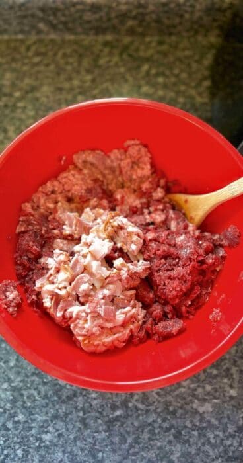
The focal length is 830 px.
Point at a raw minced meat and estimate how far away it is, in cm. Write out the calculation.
Location: (126, 245)
Opposite edges: (33, 196), (197, 307)
Apparent span = sqrt((197 - 33)**2 + (307 - 196)**2) = 198 px
True span ~ 21.0 cm
Depth = focal length * true span / apparent span = 830 * 21.0 / 198 = 88.0 cm
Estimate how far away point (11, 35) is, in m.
1.05
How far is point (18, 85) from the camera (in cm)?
104.9
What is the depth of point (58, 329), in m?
0.88
